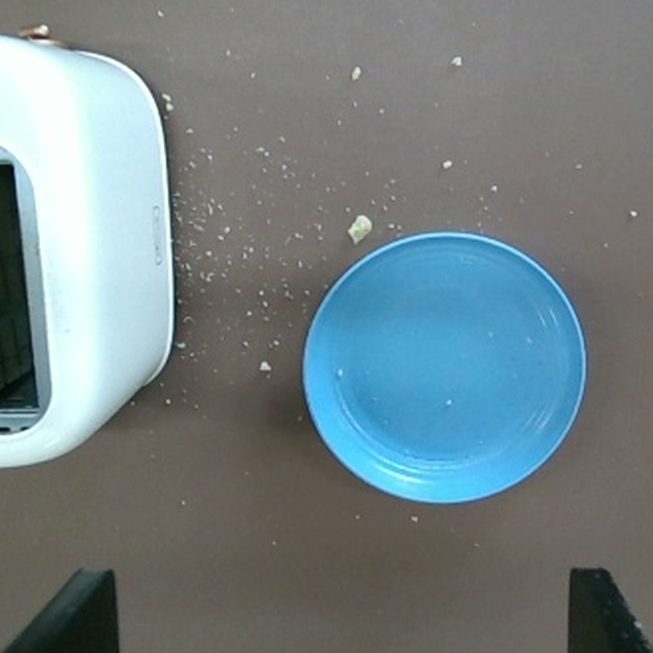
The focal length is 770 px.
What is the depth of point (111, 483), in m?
0.575
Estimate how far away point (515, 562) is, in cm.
59.7
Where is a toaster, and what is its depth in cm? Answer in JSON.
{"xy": [34, 137], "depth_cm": 36.3}
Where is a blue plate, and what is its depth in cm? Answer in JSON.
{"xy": [448, 347], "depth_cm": 55.2}
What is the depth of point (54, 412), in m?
0.390
